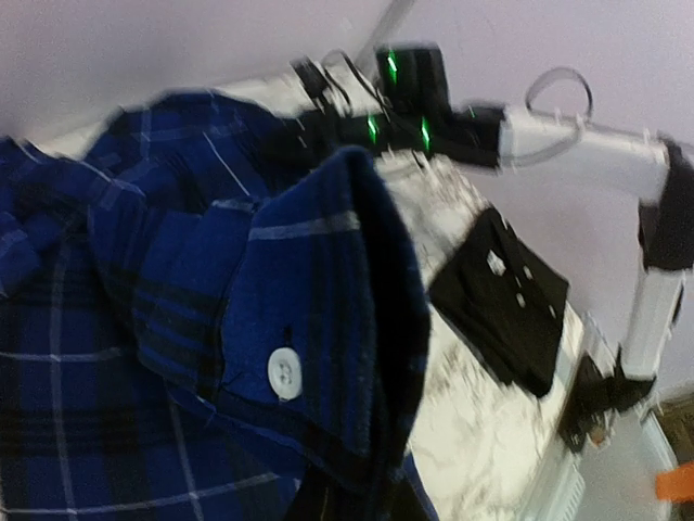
1. Along the tool's pointing axis, how far past the tip is the plaid shirt at (181, 444)? Give it in cm. Leave out the unit.
10.7
2. how much to nudge the hand left or right for the plaid shirt at (181, 444)
Give it in cm. Leave out the unit. Count right as positive.
-14.2
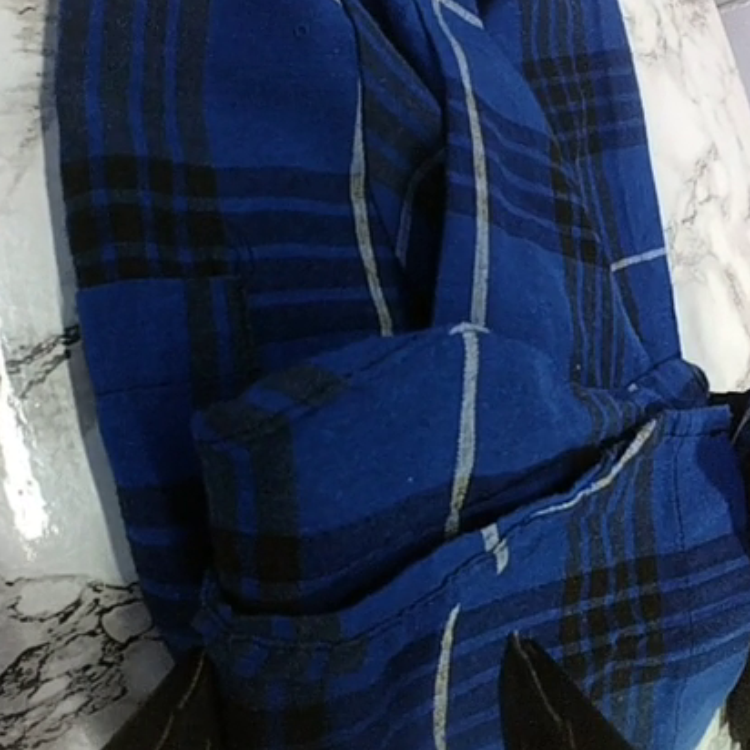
3. Along the tool's pointing axis, how far past the tip is the plaid shirt at (410, 428)? Give it in cm. Leave out the unit.
2.7
4. how much to nudge the hand left or right for the plaid shirt at (410, 428)
Give it in cm. Leave out the unit. Use signs: + is right.
+0.8
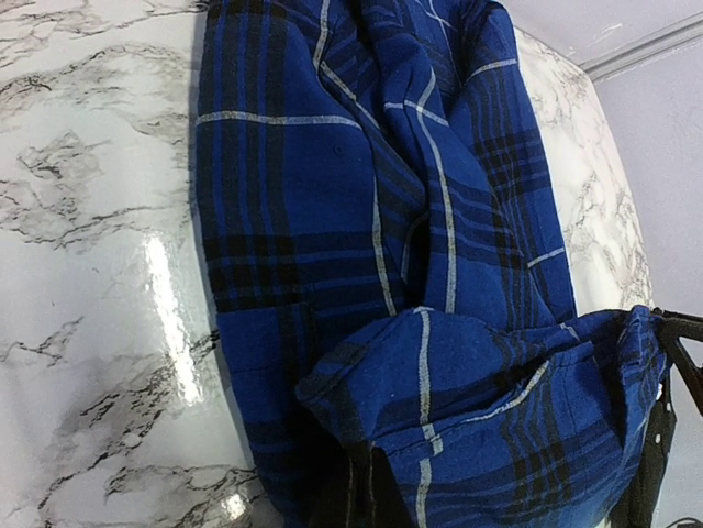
5. Along the tool's pointing axis, how far past the tip is the plaid cloth at (375, 186)? Give it in cm. Leave out the unit.
7.6
6. how much to nudge the hand left or right for the plaid cloth at (375, 186)
Give it in cm. Leave out the unit. Use signs: + is right.
+0.5
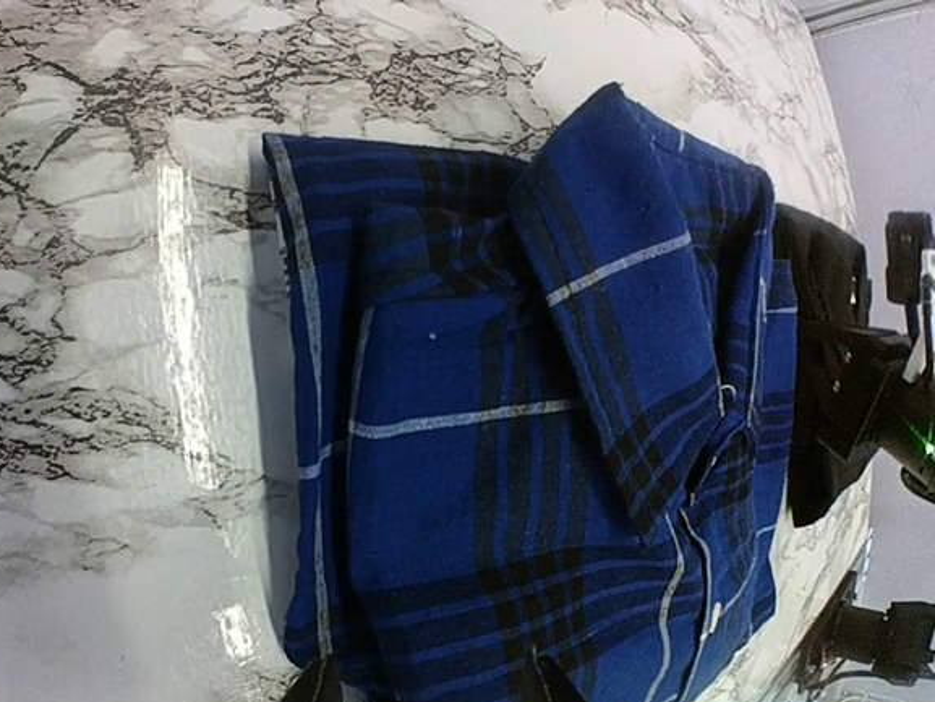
7. Along the tool's pointing axis, how far past the tip is the plaid cloth at (543, 347)? Give it in cm. Leave out the unit.
7.1
8. how much to nudge the hand left or right for the plaid cloth at (543, 347)
Give it in cm. Leave out the unit. Use signs: + is right.
+2.9
